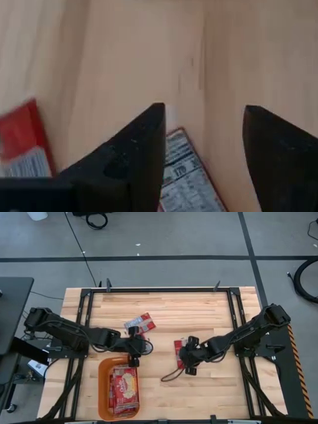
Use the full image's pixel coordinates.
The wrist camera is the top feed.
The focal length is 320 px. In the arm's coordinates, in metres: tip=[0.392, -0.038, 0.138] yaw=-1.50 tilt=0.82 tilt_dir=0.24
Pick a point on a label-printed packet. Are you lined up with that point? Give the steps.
Label-printed packet: pixel (188, 190)
Spot straight below the gripper: (229, 173)
Error right in the image: about -0.029 m
Error up in the image: about -0.011 m
Image right, in the arm's axes = (cos(yaw), sin(yaw)) = (cos(-1.50), sin(-1.50)) = (0.071, -0.997)
Image up, in the arm's axes = (-sin(yaw), cos(yaw)) = (0.997, 0.071)
Move = error right * image right + error up * image up = -0.029 * (0.071, -0.997) + (-0.011) * (0.997, 0.071) = (-0.013, 0.028) m
Goal = tip + move = (0.392, -0.038) + (-0.013, 0.028) = (0.379, -0.010) m
Distance to move = sqrt((-0.013)^2 + 0.028^2) = 0.031 m
Lined up (within 0.02 m)? 0.031 >= 0.02, so no
